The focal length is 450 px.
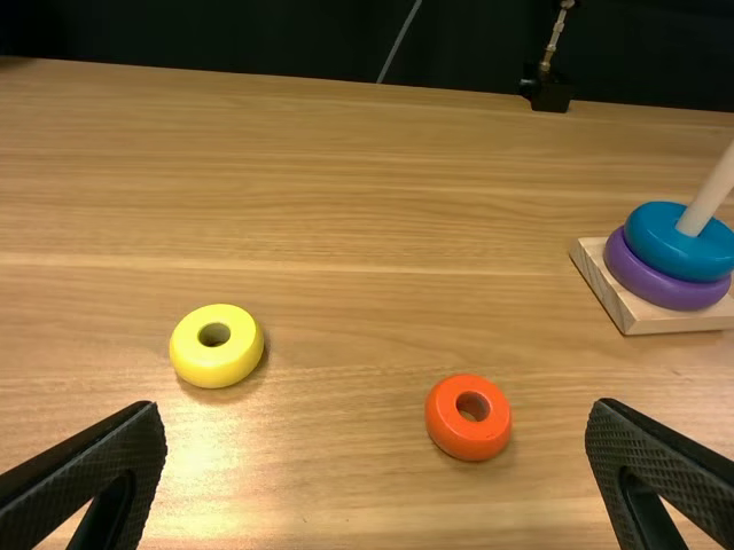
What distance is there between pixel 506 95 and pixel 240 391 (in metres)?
0.522

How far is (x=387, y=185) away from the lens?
39.7 cm

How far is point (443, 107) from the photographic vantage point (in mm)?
538

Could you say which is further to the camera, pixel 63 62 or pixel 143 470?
pixel 63 62

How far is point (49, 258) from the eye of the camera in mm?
291

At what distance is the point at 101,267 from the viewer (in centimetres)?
29.0

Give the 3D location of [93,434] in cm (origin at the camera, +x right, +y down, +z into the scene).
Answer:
(-4.4, 2.6, 7.1)

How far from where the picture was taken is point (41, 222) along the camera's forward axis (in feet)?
1.034

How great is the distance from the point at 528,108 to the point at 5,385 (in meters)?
0.575

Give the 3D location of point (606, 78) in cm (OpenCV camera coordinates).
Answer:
(36.5, -30.3, 69.0)

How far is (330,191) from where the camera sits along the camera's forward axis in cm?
38.1

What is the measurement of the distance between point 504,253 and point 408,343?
4.78 inches

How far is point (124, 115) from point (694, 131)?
26.39 inches

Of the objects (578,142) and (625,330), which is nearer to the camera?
(625,330)

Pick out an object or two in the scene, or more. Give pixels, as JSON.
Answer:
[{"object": "orange ring", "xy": [469, 418]}]

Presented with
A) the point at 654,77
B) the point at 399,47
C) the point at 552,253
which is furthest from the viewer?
the point at 654,77

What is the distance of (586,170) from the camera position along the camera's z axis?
45.7 centimetres

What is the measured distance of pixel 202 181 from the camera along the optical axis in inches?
14.67
